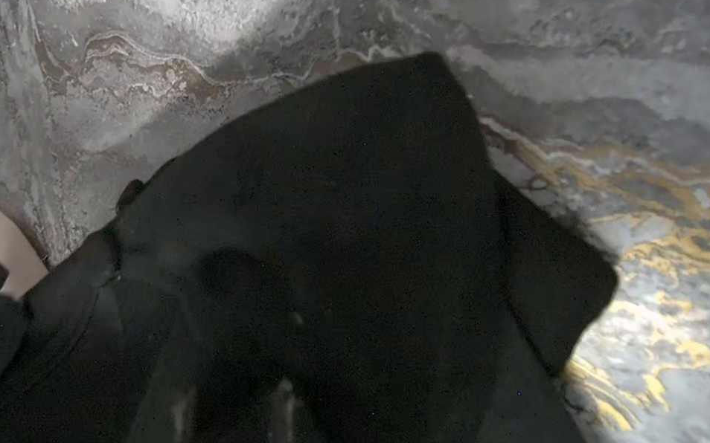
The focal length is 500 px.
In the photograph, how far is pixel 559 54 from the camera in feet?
0.443

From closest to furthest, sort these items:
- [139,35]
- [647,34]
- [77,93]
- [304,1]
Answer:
[647,34]
[304,1]
[139,35]
[77,93]

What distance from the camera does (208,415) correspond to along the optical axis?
0.108m

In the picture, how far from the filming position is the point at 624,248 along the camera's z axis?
14.6 cm

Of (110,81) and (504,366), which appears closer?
(504,366)

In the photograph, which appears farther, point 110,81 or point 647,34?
point 110,81

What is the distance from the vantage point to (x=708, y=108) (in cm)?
12.9

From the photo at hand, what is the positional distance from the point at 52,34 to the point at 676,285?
0.826 ft

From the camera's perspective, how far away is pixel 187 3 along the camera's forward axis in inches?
6.87

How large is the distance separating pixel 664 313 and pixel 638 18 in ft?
0.219

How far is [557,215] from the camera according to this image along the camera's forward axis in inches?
5.87

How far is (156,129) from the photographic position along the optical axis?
20.1 cm

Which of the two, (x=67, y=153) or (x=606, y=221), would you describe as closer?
(x=606, y=221)

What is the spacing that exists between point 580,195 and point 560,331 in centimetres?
3.4

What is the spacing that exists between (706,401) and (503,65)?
89 millimetres

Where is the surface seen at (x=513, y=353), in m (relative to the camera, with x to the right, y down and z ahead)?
(0.040, 0.032, 0.157)

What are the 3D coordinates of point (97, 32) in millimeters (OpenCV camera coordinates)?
(-116, -79, 199)

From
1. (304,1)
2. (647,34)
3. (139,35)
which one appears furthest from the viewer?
(139,35)

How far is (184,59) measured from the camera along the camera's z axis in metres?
0.183

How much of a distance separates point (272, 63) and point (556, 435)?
130 millimetres

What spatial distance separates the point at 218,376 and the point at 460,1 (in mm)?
110

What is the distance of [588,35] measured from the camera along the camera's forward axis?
13.2 cm

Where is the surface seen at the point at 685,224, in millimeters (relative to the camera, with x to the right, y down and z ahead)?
(74, -1, 139)
